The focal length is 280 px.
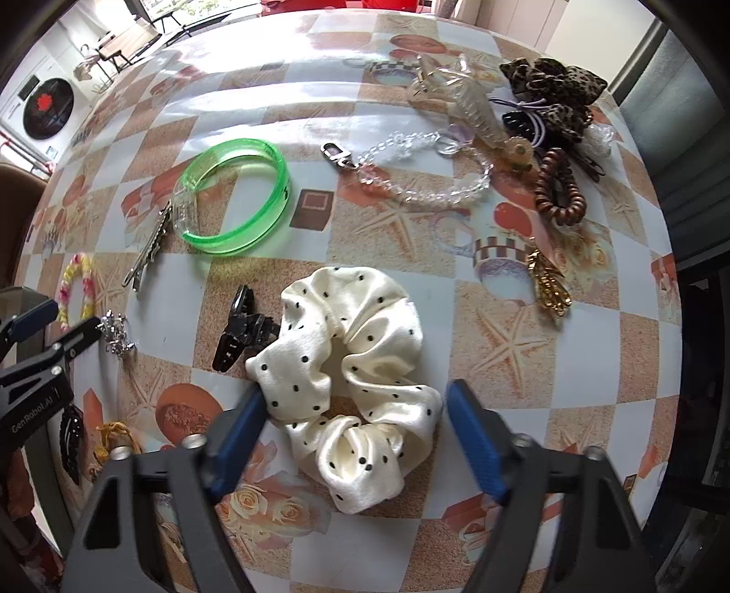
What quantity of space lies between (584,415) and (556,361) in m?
0.04

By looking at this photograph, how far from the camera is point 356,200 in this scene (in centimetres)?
14.5

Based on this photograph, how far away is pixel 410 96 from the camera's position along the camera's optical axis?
0.16 m

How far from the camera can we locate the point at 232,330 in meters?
0.12

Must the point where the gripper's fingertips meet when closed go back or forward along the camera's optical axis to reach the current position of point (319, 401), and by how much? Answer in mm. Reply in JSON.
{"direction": "back", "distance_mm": 35}

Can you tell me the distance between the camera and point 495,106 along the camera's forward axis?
156 mm

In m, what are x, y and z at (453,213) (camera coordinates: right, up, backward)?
(0.053, 0.054, -0.142)

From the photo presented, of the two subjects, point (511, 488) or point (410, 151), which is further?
point (410, 151)

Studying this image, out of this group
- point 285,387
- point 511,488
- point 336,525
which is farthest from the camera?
point 336,525

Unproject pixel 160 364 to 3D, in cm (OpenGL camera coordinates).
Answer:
(-11.4, -3.1, -13.1)

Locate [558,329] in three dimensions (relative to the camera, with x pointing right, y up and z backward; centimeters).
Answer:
(11.4, -1.0, -13.0)

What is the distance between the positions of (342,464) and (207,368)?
89mm

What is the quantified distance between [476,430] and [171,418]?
154mm

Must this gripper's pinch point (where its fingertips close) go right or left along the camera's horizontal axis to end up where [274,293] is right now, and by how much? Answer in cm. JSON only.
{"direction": "left", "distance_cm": 4.3}

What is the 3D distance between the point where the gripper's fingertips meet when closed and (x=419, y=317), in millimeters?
44

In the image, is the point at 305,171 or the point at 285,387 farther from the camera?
the point at 305,171

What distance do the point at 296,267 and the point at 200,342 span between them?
2.61 inches

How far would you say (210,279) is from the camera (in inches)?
5.48

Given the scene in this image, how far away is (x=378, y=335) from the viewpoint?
0.11 m

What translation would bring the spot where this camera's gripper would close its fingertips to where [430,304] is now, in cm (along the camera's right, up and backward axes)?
(3.5, 4.0, -0.5)

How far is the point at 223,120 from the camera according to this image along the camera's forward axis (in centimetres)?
16.1

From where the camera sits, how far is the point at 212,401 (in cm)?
12.8

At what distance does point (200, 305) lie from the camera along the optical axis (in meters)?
0.14

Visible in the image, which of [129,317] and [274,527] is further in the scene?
[129,317]

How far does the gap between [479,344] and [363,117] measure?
0.16 meters

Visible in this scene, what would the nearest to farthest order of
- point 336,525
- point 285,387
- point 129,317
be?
point 285,387 < point 336,525 < point 129,317

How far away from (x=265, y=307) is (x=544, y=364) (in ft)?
0.50
